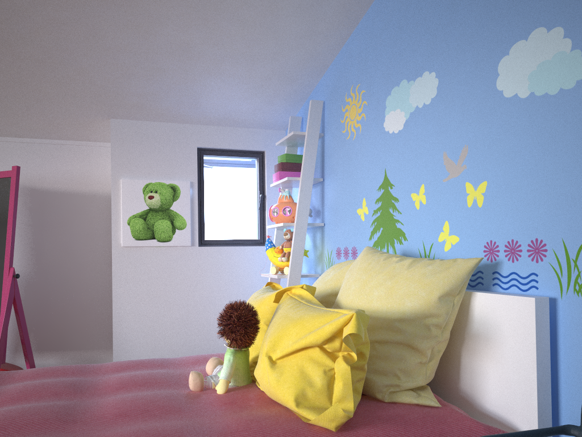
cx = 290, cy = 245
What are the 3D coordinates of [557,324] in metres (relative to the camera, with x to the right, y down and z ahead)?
(0.77, 0.22, 1.45)

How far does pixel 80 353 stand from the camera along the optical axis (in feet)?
11.6

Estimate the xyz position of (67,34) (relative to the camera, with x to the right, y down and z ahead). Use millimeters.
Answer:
(-1092, -1036, 2464)

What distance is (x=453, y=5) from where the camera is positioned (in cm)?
187

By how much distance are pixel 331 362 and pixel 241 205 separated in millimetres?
2289

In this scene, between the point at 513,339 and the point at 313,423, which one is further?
the point at 513,339

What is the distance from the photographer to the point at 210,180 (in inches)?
140

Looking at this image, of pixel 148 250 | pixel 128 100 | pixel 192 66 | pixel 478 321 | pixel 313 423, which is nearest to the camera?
pixel 313 423

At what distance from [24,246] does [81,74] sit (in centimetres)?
133

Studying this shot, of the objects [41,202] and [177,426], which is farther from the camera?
[41,202]

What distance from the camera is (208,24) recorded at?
2.48 metres

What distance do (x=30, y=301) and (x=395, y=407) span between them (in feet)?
9.32

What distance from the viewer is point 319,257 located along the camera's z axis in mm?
3107

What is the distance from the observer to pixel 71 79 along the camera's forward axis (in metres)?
2.83

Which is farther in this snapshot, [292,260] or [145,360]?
[292,260]

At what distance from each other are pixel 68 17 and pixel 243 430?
6.76ft

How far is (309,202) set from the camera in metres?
2.96

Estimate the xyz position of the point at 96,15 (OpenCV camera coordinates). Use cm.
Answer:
(-91, -108, 235)

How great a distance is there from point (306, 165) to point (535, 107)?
1.58 meters

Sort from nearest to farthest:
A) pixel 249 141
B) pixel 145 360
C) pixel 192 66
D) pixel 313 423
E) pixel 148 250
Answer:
pixel 313 423, pixel 145 360, pixel 192 66, pixel 148 250, pixel 249 141

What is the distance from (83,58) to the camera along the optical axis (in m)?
2.66

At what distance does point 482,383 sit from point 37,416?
137 cm

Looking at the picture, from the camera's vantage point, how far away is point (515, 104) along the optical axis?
62.6 inches
